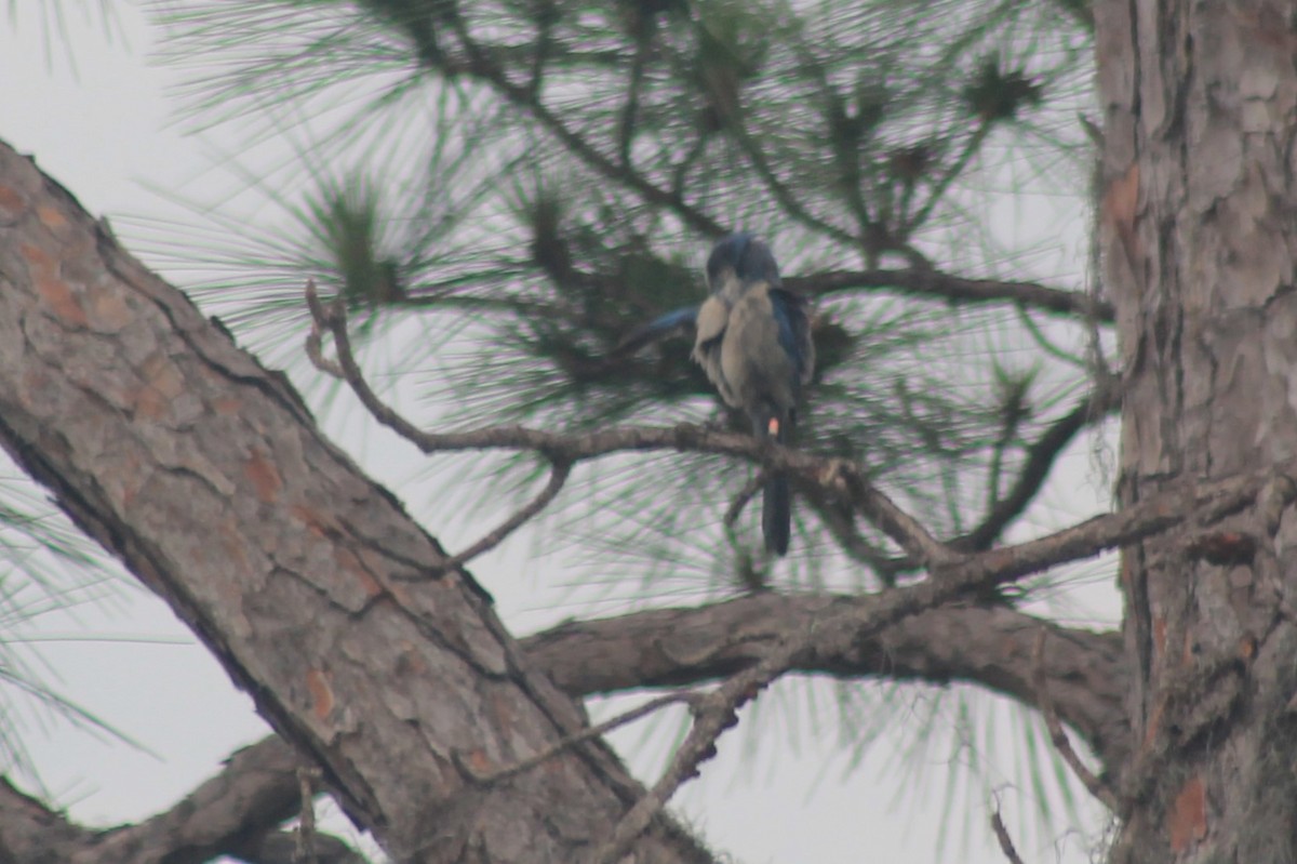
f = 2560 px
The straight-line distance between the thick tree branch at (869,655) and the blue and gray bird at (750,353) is forty centimetres.
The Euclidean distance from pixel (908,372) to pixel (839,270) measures eleven centimetres.
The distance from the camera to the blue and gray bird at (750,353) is two hundred thirty-three centimetres.
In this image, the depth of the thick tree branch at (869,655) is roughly two hundred three centimetres.
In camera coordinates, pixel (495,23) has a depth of two hundred twenty-one centimetres.
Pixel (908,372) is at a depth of two hundred twenty-nine centimetres.
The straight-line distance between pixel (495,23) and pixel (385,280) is twenty-five centimetres.
